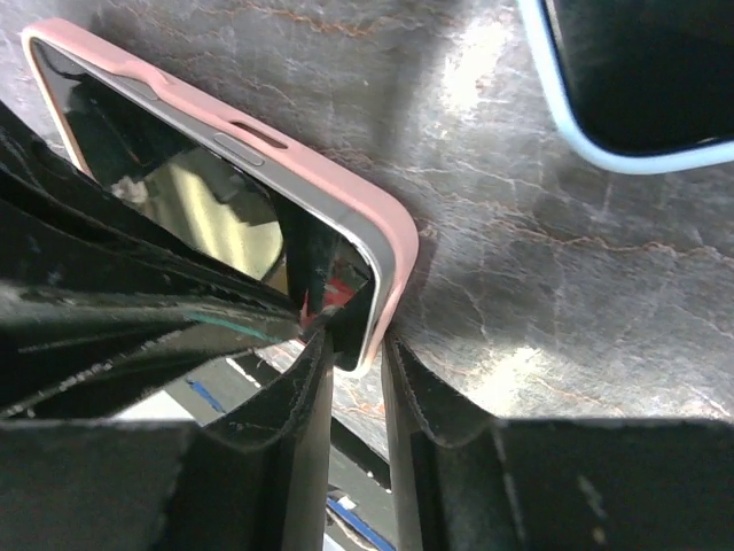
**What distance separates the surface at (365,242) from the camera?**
106 mm.

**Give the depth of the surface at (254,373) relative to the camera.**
234 mm.

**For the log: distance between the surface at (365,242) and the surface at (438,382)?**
36 mm.

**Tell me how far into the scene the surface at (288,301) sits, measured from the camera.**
142 mm.

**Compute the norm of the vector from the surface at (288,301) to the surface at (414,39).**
83 mm.

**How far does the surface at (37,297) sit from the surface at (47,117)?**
176 mm.

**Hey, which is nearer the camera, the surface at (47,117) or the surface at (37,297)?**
The surface at (37,297).

